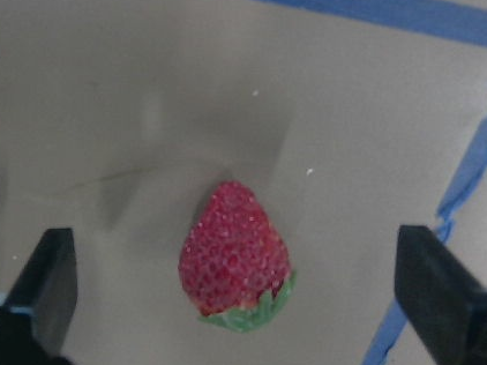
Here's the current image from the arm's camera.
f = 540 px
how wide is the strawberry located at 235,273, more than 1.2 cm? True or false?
true

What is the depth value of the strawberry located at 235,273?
14.3 cm

